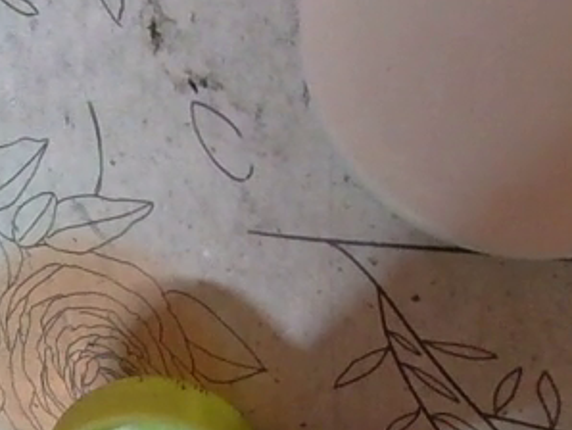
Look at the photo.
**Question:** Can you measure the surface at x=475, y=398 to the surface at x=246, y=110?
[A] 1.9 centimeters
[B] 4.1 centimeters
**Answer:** B

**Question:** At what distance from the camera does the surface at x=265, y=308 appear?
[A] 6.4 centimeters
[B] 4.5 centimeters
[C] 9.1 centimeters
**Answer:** C

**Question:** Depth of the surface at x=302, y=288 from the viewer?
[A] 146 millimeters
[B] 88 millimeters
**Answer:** B

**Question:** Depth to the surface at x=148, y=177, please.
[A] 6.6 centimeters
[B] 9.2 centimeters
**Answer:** B

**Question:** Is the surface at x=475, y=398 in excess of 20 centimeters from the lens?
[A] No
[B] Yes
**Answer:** A

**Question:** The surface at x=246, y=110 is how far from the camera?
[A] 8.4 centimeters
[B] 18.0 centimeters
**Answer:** A

